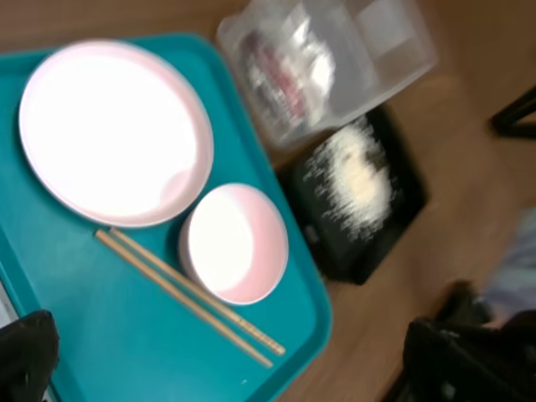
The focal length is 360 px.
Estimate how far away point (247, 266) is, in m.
0.40
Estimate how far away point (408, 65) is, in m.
0.60
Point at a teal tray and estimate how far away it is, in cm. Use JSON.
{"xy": [143, 353], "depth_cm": 33.6}
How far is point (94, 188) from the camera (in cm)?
33.5
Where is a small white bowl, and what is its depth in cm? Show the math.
Pixel: (235, 236)
Edges: (195, 209), (280, 278)
Apparent span = √((280 − 195)² + (278 − 209)²) = 109 px
Physical span ≈ 11.6 cm
Depth = focal length × physical span / apparent span = 360 × 11.6 / 109 = 38.3 cm
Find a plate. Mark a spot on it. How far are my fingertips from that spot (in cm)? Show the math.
Where the fingertips would meet: at (228, 330), depth ≈ 9.5 cm
Plate: at (115, 126), depth ≈ 36.1 cm
Forward = object depth − fingertip depth = 36.1 − 9.5 = 26.6 cm
Right of the fingertips ≈ -11.5 cm
Down from the fingertips ≈ -10.9 cm
Distance = √(forward² + right² + down²) = √(26.6² + (-11.5)² + (-10.9)²) = 31.0 cm
